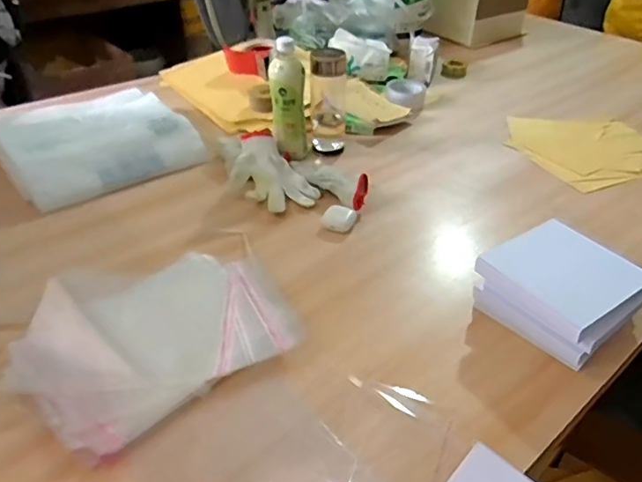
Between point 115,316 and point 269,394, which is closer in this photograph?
point 269,394

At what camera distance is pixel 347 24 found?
1.45 m

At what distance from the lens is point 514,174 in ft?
3.10

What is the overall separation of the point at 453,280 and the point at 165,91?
0.91 m

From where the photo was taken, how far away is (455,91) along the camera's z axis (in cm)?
134.3

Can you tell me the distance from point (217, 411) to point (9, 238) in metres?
0.46

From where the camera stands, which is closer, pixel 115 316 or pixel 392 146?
pixel 115 316

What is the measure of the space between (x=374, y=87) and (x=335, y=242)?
60.6 cm

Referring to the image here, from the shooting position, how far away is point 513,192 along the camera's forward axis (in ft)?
2.95

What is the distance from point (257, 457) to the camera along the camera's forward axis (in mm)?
527

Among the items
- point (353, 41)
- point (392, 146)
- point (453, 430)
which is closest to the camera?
point (453, 430)

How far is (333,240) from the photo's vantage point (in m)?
0.79

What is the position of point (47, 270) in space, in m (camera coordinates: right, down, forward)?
(-0.365, 0.039, 0.718)

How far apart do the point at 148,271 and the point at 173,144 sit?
32.8cm

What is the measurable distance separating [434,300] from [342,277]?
0.429ft

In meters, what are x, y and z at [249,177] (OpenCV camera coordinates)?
(-0.122, -0.109, 0.905)

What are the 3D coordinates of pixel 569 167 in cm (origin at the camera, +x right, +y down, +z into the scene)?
(47.3, -13.9, 96.3)

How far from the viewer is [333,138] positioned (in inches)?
40.63

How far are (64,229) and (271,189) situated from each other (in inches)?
12.52

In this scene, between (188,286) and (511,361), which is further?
(188,286)

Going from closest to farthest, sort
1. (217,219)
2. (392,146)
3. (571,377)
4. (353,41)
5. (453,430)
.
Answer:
1. (453,430)
2. (571,377)
3. (217,219)
4. (392,146)
5. (353,41)

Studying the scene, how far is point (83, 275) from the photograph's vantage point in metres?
0.71

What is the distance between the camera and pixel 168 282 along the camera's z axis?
2.258 feet
